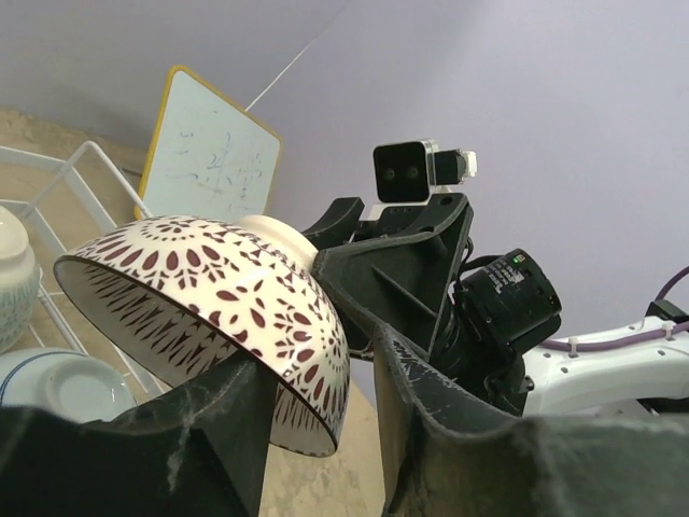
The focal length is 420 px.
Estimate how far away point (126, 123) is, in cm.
67.6
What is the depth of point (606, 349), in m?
0.365
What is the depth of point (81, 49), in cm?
52.6
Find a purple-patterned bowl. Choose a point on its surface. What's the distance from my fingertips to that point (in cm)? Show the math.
Where the fingertips would meet: pixel (326, 332), depth ≈ 14.8 cm
Purple-patterned bowl: pixel (183, 290), depth ≈ 10.9 cm
Forward = object depth − fingertip depth = 10.9 − 14.8 = -3.9 cm
Right of the fingertips ≈ -3.5 cm
Down from the fingertips ≈ -1.8 cm
Straight-line distance = √(forward² + right² + down²) = √((-3.9)² + (-3.5)² + (-1.8)²) = 5.5 cm
